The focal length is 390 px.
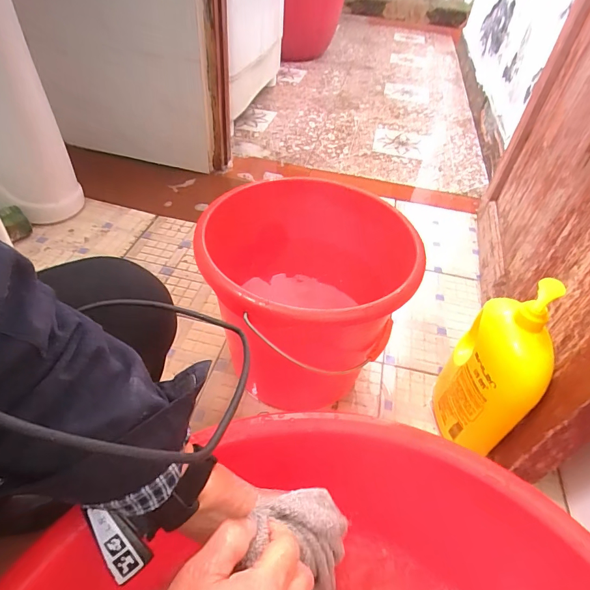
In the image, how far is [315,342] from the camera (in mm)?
482

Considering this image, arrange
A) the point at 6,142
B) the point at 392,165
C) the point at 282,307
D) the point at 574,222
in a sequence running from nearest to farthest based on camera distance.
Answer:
the point at 282,307
the point at 574,222
the point at 6,142
the point at 392,165

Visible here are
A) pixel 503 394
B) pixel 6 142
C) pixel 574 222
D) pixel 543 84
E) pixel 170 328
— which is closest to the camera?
pixel 170 328

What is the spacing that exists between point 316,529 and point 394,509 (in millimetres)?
171

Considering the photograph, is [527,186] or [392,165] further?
[392,165]

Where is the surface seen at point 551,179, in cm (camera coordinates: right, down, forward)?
(46.3, -20.8, 70.4)

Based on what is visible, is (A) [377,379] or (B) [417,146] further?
(B) [417,146]

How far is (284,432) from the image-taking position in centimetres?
41.7

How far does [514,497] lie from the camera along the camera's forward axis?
0.390 m

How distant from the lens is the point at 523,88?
4.299 ft

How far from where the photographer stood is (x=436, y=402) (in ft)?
2.083

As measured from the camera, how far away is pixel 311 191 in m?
0.619

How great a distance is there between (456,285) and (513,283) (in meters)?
0.174

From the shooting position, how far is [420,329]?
78.6 centimetres

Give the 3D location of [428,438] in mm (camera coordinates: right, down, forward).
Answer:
(143, 154, 419)

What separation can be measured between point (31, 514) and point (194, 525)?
0.301 meters

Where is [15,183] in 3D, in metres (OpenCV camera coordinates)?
(-0.607, -0.242, 0.848)

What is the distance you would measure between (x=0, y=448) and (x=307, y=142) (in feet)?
4.565

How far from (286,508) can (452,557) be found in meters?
0.283

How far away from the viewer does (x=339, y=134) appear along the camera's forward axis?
1.552 metres

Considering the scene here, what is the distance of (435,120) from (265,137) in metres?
0.877

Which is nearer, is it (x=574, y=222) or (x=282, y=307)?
(x=282, y=307)

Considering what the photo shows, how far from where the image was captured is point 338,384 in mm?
678
